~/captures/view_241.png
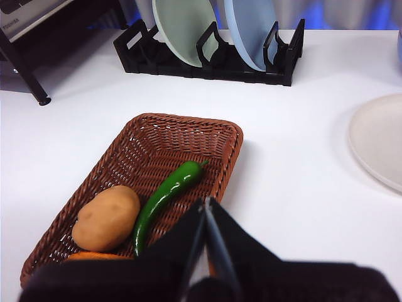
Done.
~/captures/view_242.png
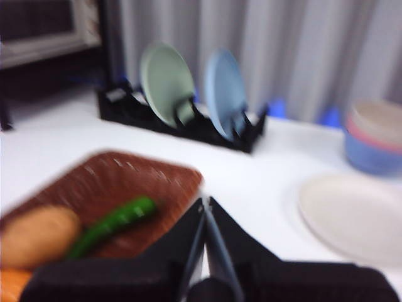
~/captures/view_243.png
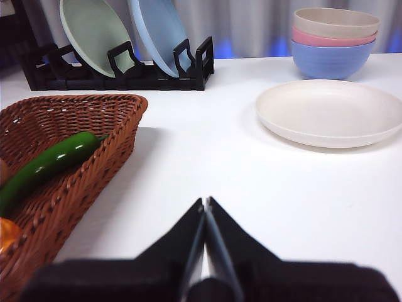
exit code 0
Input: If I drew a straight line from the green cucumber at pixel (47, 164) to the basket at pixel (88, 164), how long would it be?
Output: 0.083m.
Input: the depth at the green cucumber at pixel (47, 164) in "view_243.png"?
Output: 0.311m.
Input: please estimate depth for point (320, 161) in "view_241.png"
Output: 0.429m.
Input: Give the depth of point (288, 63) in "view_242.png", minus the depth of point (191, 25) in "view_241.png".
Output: 0.125m.
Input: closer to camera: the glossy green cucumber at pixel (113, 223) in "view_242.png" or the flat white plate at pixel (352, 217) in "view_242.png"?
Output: The glossy green cucumber.
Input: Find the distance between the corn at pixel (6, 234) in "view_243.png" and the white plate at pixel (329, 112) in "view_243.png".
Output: 0.428m.
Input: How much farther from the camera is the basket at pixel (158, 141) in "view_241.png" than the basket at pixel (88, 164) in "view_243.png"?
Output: 0.222m.
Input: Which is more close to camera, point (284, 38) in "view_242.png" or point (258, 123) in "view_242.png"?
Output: Point (258, 123) in "view_242.png".
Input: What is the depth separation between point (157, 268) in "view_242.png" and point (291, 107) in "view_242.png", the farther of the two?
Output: 0.731m.
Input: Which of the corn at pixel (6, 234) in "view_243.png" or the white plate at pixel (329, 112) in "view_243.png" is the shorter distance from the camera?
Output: The corn.
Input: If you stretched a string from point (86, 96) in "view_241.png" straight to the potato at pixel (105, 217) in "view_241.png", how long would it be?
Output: 0.421m.
